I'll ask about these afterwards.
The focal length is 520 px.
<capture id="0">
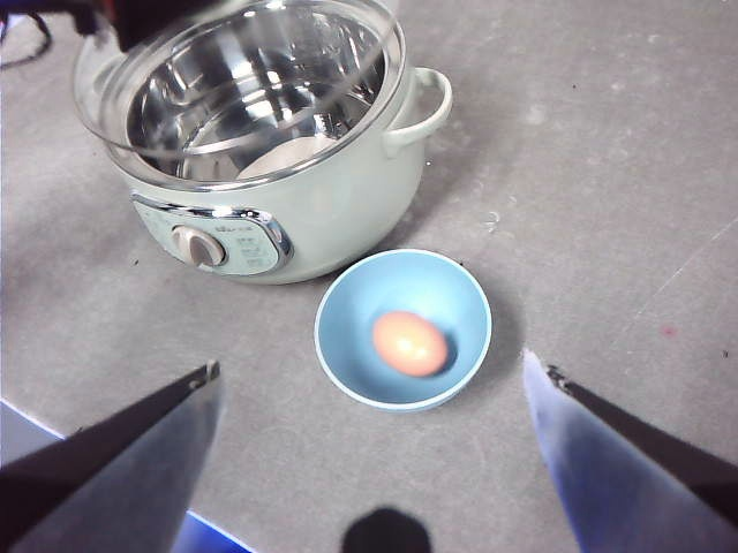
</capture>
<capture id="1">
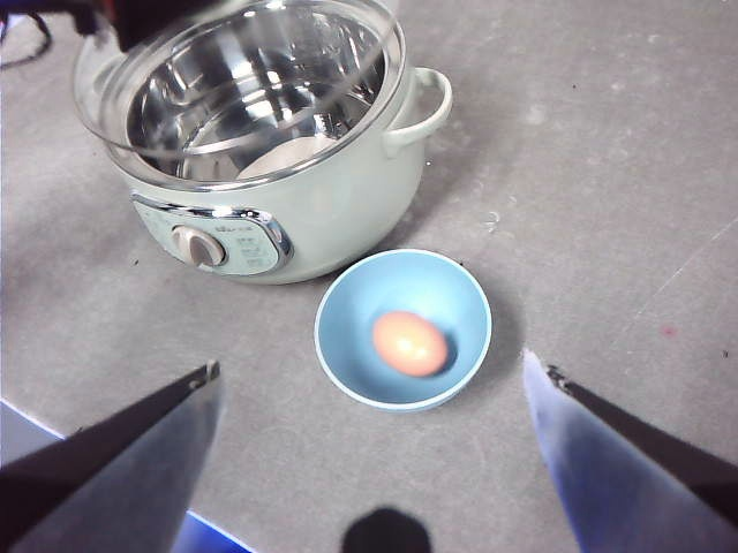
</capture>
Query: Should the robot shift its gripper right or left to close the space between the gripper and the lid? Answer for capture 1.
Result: left
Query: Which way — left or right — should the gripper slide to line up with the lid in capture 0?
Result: left
